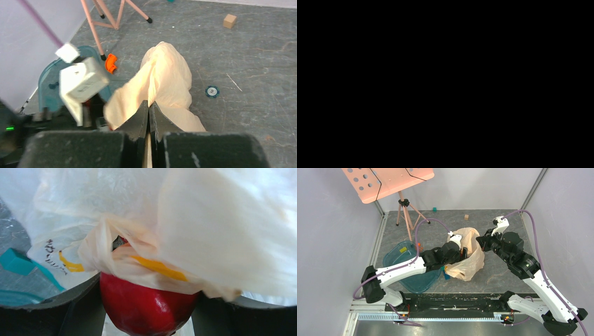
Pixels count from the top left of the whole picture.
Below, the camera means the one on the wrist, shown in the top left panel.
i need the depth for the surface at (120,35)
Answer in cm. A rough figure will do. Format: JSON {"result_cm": 69}
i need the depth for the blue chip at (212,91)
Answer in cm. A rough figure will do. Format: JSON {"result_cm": 47}
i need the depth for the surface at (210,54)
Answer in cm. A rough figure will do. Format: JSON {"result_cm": 53}
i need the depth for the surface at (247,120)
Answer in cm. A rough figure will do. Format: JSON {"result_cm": 42}
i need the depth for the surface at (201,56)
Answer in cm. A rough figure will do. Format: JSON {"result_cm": 54}
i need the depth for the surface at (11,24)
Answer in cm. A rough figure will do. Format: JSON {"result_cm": 63}
